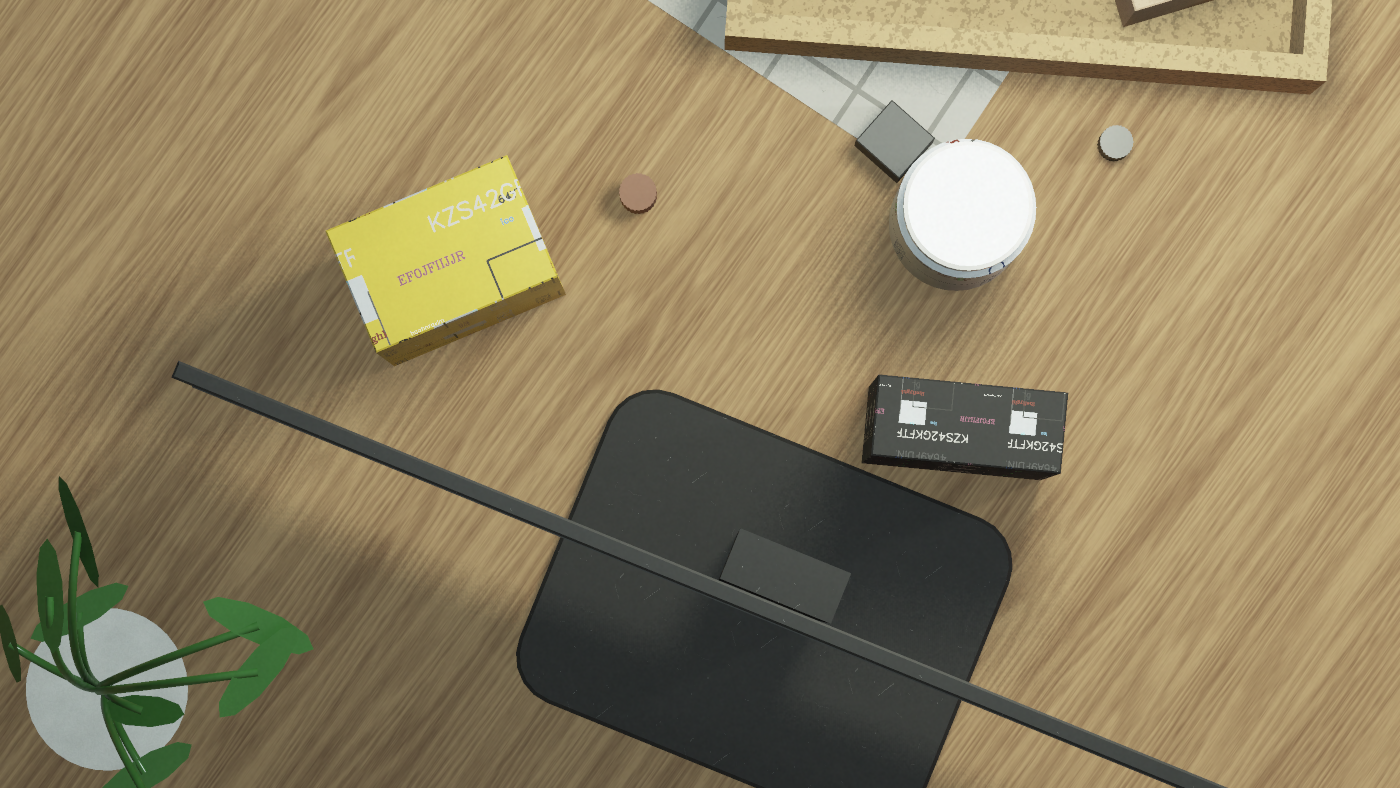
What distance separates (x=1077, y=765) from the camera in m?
2.88

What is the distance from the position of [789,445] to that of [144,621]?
1.113ft

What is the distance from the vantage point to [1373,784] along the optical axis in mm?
2876

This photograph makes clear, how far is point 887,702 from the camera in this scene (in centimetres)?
286.7

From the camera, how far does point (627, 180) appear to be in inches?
112.59

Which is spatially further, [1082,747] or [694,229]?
[694,229]

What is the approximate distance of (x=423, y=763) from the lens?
287.6 centimetres

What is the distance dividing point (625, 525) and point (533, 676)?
3.53 inches

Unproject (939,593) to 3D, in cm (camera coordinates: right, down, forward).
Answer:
(12.2, 10.1, 286.9)

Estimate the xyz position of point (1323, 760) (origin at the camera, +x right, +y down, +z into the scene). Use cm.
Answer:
(31.7, 18.6, 287.6)

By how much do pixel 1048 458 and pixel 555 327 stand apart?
0.30 m

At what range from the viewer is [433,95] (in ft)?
9.48

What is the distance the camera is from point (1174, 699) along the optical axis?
2.88 meters

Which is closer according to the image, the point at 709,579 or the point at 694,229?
the point at 709,579

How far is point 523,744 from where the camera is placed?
2877 millimetres

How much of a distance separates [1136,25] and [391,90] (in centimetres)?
38.2
